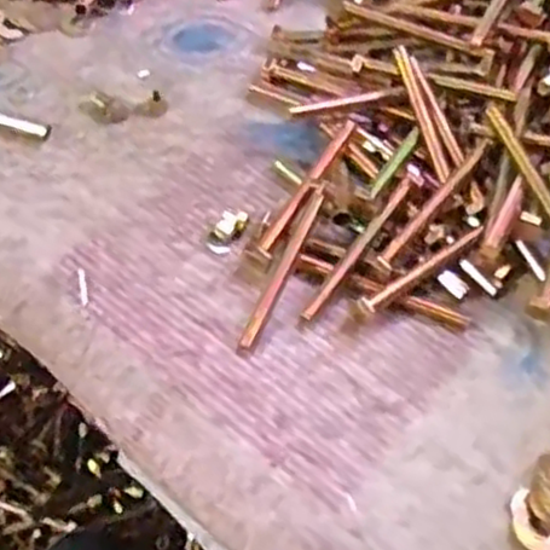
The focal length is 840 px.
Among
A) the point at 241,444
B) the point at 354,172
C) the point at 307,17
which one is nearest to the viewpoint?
the point at 241,444

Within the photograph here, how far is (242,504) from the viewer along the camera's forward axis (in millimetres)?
403

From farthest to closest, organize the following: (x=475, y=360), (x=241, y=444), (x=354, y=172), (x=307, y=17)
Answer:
1. (x=307, y=17)
2. (x=354, y=172)
3. (x=475, y=360)
4. (x=241, y=444)

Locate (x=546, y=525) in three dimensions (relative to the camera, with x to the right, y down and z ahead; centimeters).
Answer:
(12.7, 11.7, 40.5)

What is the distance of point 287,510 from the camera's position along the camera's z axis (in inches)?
15.60

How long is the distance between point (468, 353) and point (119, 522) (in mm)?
463

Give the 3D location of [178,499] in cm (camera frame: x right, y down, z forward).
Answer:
(-4.8, 11.1, 41.6)

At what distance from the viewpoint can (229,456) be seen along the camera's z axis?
414 mm

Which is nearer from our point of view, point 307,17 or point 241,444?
point 241,444

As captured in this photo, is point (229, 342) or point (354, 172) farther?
point (354, 172)

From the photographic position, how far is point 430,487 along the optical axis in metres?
0.415

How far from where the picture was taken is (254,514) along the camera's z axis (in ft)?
1.310

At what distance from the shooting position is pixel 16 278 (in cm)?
46.9

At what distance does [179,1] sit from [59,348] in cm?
28.6

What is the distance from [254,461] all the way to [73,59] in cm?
31.5

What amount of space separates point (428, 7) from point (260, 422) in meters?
0.300

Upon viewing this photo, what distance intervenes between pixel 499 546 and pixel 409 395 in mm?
84

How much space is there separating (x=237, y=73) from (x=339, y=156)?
0.108 m

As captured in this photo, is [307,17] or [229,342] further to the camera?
[307,17]

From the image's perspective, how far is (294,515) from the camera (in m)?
0.395

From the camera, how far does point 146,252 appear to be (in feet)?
1.593

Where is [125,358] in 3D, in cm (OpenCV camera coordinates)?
(-7.9, 4.4, 44.0)

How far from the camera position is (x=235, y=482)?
0.409m
